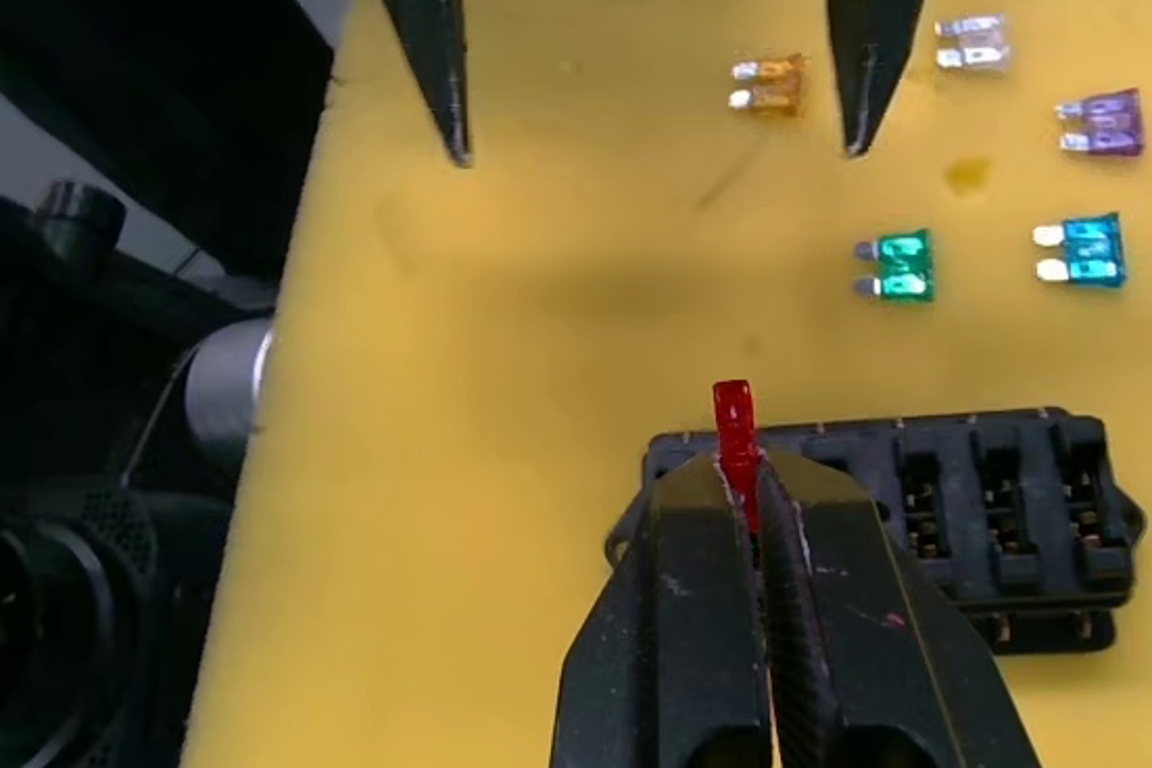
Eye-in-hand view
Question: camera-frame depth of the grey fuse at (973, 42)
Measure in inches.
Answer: approx. 8.7 in

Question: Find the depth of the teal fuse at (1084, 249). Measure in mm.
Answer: approx. 191 mm

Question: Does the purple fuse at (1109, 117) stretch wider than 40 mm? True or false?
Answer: false

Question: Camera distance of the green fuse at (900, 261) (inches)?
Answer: approx. 7.7 in

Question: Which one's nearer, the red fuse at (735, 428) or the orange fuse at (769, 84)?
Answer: the red fuse

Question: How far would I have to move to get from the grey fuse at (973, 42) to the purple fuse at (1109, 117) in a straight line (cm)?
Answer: approx. 4.2 cm

